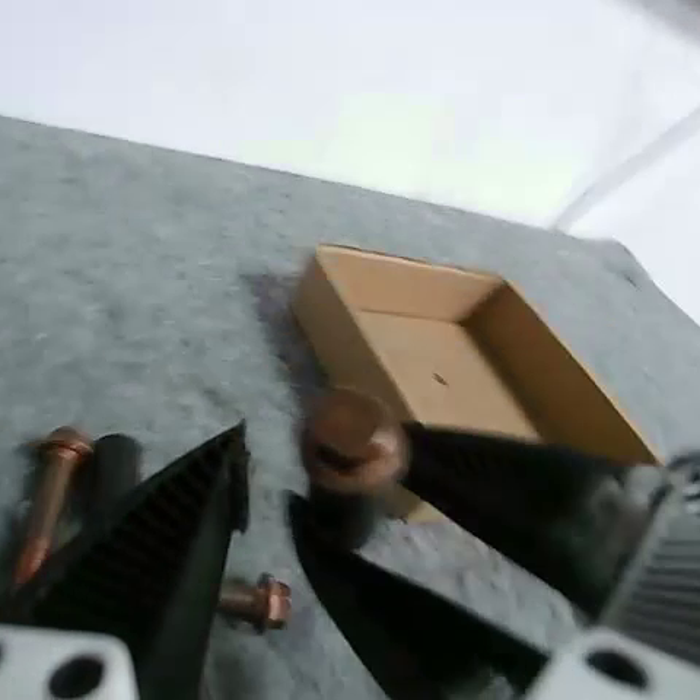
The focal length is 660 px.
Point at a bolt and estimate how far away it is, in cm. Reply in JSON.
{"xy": [66, 448], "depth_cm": 23.4}
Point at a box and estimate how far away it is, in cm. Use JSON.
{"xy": [441, 341], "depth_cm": 41.3}
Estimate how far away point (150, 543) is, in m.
0.102
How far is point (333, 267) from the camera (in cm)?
36.7
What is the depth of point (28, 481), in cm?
22.9
